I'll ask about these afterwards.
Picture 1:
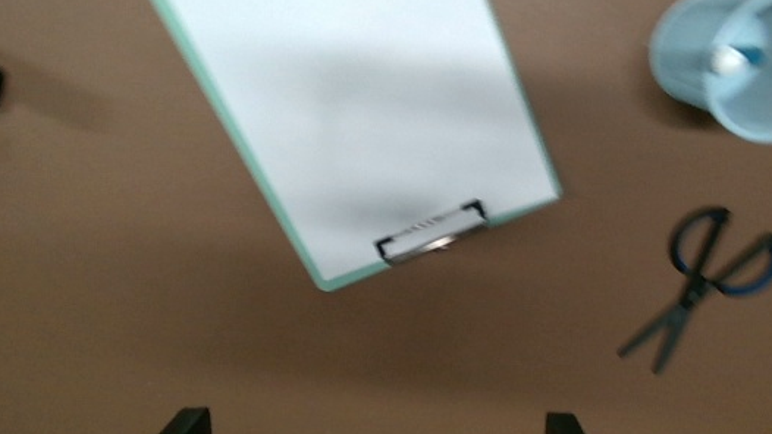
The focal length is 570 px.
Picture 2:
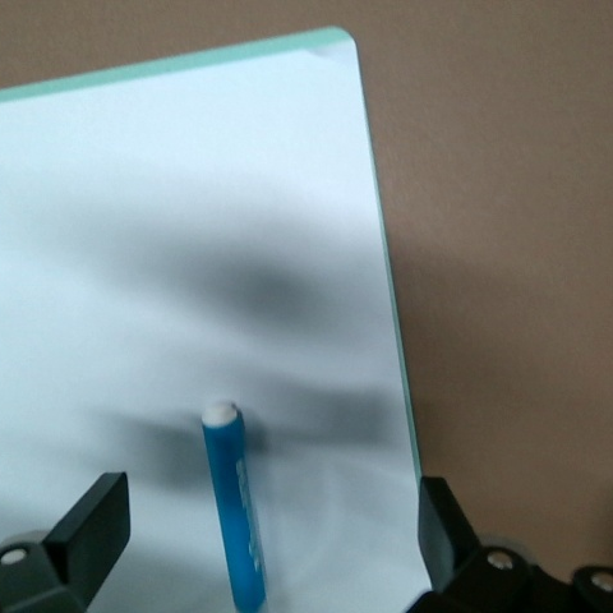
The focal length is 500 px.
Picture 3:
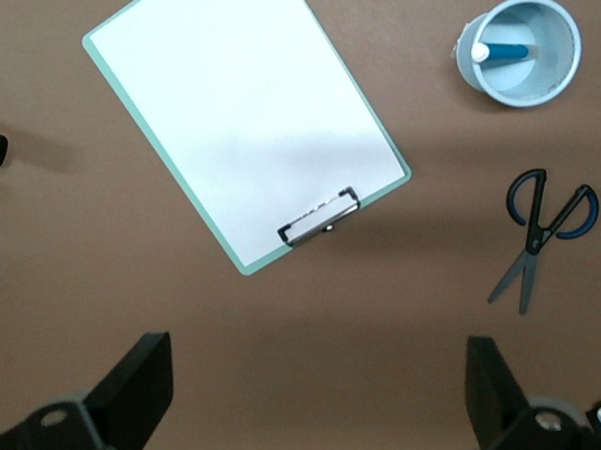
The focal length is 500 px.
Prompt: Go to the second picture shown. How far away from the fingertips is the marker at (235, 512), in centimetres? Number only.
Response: 6.4

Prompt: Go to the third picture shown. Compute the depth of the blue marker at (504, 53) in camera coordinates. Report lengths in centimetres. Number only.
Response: 46.2

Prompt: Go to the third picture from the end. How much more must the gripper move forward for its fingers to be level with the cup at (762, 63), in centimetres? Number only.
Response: 26.3

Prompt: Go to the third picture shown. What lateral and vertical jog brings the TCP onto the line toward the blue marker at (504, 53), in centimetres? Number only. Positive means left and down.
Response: (-15.0, -12.7)

